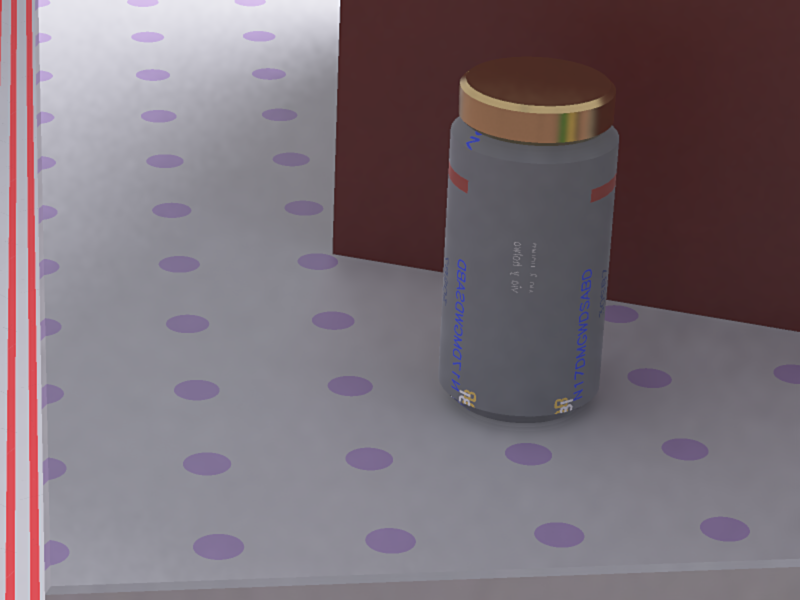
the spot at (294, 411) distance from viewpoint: 94.5cm
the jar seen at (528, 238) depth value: 90.6cm
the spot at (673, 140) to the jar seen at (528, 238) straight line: 12.9cm
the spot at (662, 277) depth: 103.5cm
